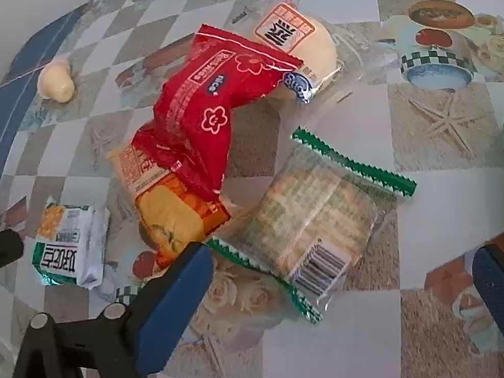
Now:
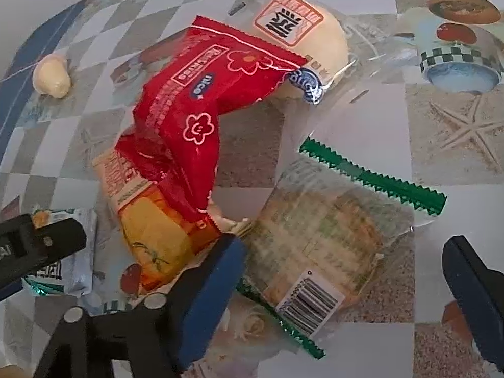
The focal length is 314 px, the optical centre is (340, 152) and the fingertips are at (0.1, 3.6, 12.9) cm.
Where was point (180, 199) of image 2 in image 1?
[197, 184]
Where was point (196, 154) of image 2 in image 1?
[212, 142]
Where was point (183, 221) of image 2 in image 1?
[197, 206]
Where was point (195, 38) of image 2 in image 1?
[204, 43]
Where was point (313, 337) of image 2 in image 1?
[319, 301]
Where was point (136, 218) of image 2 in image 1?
[155, 203]
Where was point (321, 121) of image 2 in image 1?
[311, 119]
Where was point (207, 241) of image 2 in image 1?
[217, 224]
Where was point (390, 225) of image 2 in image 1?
[376, 206]
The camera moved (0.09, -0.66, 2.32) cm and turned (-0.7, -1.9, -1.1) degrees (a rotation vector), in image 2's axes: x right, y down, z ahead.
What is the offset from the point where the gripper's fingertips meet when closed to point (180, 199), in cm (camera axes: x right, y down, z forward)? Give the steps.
Match in image 1: (197, 184)
Lens distortion: too large to triangulate
Depth by eye ≈ 11.9 cm
Right of the camera ≈ -6.7 cm
Down from the camera ≈ 2.0 cm
Offset = (right, down, depth) - fingertips = (-6.7, 2.0, 11.9) - (0.1, 3.6, 12.9) = (-6.8, -1.6, -1.0) cm
Between the fingers? no
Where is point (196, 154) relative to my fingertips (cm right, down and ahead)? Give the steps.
Match in image 1: (212, 142)
Lens distortion: too large to triangulate
Depth by eye ≈ 11.1 cm
Right of the camera ≈ -5.5 cm
Down from the camera ≈ 0.1 cm
Offset = (right, down, depth) - fingertips = (-5.5, 0.1, 11.1) - (0.1, 3.6, 12.9) = (-5.6, -3.5, -1.8) cm
Between the fingers? no
